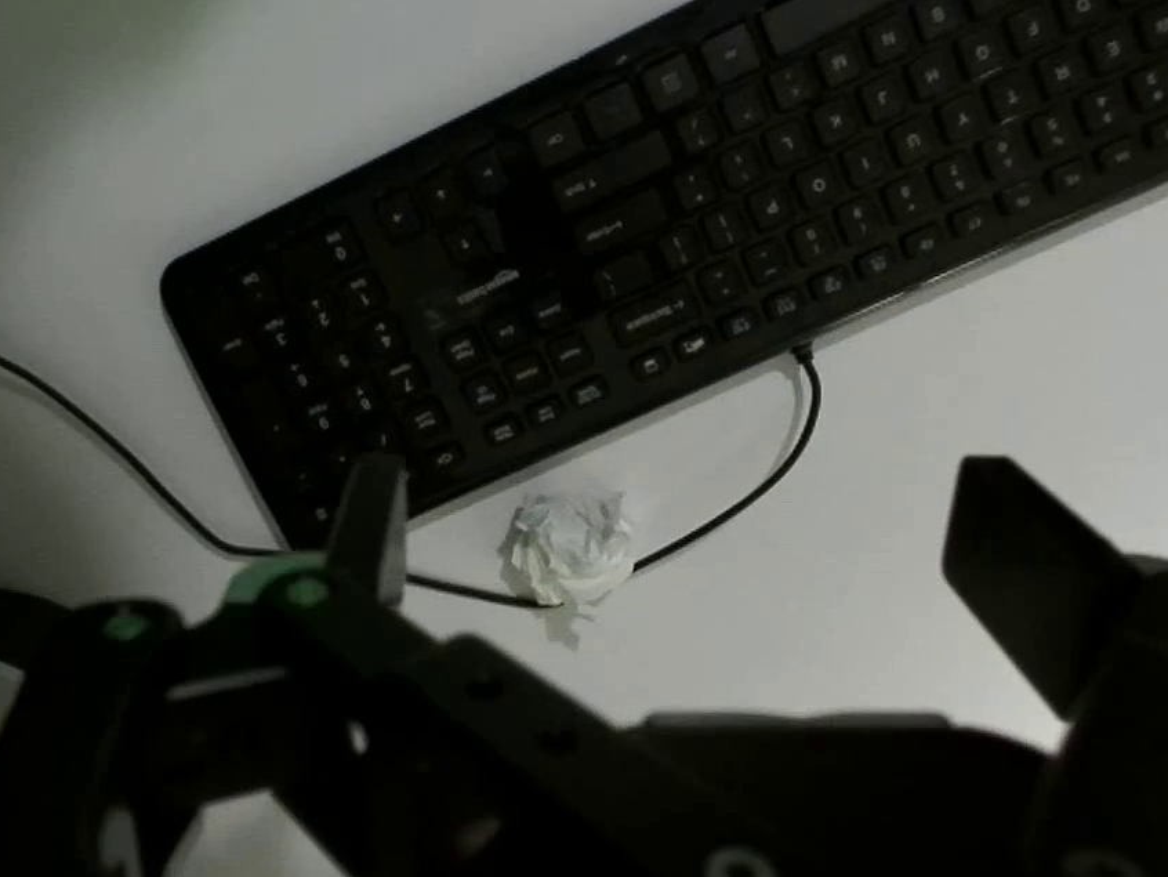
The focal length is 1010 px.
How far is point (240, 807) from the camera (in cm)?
49.0
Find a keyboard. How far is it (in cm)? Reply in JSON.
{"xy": [1027, 44], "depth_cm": 37.0}
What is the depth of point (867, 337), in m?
0.42
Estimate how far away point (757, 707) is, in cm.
46.8
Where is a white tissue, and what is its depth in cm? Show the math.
Position in the image: (573, 532)
Endpoints: (509, 553), (629, 549)
Apparent span = sqrt((629 - 509)^2 + (553 - 549)^2) = 120 px
Actual span ≈ 5.2 cm
Depth = focal length * actual span / apparent span = 1010 * 5.2 / 120 = 43.8 cm
